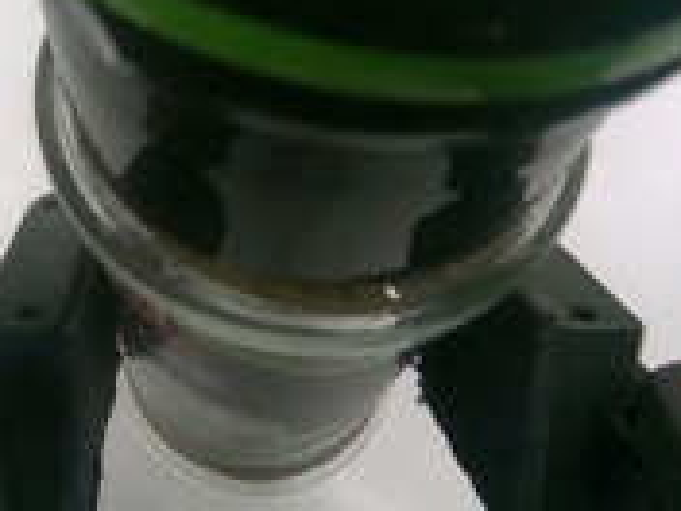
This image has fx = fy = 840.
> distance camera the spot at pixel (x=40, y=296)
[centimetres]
7.3 cm.
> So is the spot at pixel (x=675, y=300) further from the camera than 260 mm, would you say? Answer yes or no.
No.
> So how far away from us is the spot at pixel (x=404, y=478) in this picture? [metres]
0.172 m.
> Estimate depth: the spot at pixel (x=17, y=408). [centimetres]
7.0 cm.
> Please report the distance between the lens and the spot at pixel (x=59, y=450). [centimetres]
7.1 cm.
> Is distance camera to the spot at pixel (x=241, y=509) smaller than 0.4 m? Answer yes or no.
Yes.
